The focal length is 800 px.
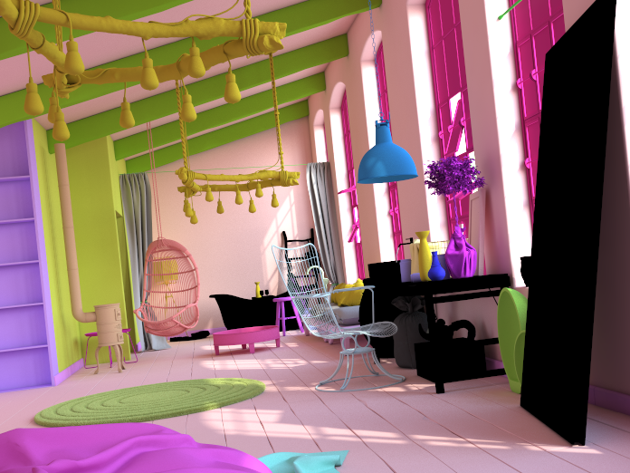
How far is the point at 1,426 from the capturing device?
259 inches

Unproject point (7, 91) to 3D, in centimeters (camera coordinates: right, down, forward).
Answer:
(-306, -144, 832)

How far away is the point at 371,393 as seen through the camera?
6.10 metres

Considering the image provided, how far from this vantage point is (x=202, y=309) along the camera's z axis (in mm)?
14691

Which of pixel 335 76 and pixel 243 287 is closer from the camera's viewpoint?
pixel 335 76

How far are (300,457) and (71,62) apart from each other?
2342 mm

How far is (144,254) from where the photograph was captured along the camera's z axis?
12.7 meters

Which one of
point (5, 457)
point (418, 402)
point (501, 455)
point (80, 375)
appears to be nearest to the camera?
point (5, 457)

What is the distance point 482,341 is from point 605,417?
1548 millimetres

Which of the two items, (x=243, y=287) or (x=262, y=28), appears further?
(x=243, y=287)

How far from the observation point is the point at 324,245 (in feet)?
43.0

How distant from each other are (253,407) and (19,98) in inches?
171

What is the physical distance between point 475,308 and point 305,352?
332cm

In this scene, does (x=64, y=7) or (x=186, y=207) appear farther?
(x=186, y=207)

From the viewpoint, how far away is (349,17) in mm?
10236

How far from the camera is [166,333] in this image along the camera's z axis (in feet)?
35.3

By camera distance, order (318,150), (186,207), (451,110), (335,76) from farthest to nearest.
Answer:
1. (318,150)
2. (335,76)
3. (186,207)
4. (451,110)

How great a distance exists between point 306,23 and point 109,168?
13.2ft

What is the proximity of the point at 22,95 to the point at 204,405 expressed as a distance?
13.4 ft

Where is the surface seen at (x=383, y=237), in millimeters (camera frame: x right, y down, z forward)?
(880, 18, 10282)

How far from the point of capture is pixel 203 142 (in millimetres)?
14684

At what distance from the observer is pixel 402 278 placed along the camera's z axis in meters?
7.01

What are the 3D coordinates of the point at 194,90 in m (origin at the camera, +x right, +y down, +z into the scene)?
(-1.56, -1.90, 10.66)
